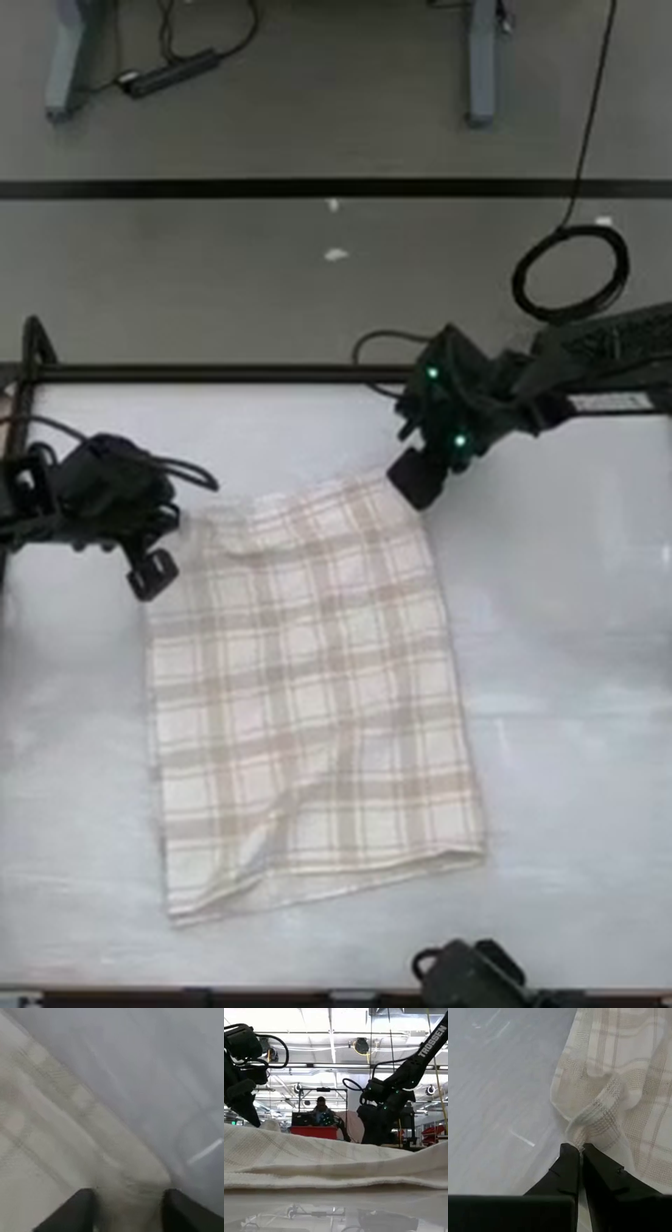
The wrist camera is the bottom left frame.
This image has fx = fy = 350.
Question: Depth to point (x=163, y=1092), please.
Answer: About 11.1 centimetres

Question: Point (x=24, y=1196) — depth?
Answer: About 11.6 centimetres

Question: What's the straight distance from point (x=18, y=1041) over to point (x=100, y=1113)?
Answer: About 4.3 centimetres

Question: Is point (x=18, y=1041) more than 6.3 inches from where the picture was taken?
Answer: No

